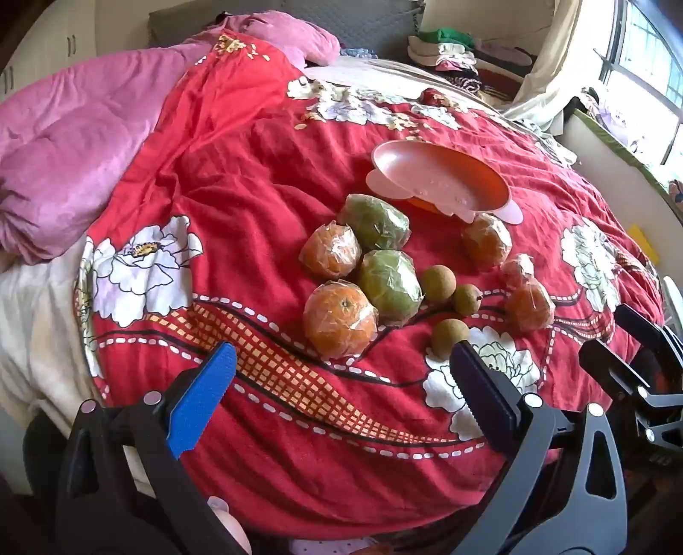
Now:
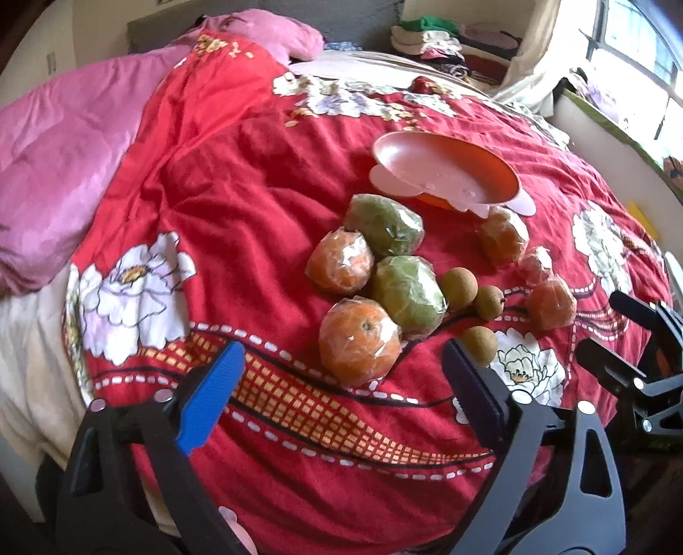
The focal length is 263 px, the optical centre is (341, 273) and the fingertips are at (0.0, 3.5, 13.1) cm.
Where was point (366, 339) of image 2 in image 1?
[343, 314]
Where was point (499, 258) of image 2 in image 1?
[481, 260]
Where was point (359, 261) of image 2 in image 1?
[346, 251]
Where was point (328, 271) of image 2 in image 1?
[318, 257]
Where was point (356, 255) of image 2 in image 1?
[344, 245]
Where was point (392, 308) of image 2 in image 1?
[372, 293]
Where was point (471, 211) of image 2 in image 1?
[456, 216]
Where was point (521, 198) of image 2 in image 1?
[509, 208]
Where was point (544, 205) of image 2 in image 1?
[534, 216]
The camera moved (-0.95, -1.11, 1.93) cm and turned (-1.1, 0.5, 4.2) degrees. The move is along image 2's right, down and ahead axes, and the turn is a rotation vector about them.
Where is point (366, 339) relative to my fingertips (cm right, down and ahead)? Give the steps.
In image 1: (343, 314)
Lens distortion: small
With the camera's turn undone = (343, 314) rotated by (1.1, -0.5, -4.2) degrees = (344, 309)
Shift in y = 309 - 339 = -30 px
Pixels from centre = 309 - 273 = 36 px
Depth = (focal length × move down - pixels from centre × move ahead) / shift = (263 × (-1.11) - 36 × 1.93) / (-30) = (-291.93 - 69.48) / (-30) = -361.41 / (-30) = 12.0 cm
Right of the camera = (x - centre x) × depth / focal length = (366 - 341) × 12.0 / 263 = 1.1 cm
Down from the camera = (y - centre y) × depth / focal length = (339 - 273) × 12.0 / 263 = 3.0 cm
Offset = (right, down, depth) - fingertips = (1.1, 3.0, 12.0) - (0.0, 3.5, 13.1) = (1.1, -0.5, -1.1) cm
Would the fingertips close on that exact spot? yes
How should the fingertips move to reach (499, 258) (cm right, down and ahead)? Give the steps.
In image 1: (481, 260)
Lens distortion: too large to triangulate
Depth by eye ≈ 17.9 cm
Right of the camera ≈ 12.4 cm
Down from the camera ≈ -1.1 cm
Offset = (right, down, depth) - fingertips = (12.4, -1.1, 17.9) - (0.0, 3.5, 13.1) = (12.4, -4.6, 4.8) cm
Would the fingertips close on that exact spot? no
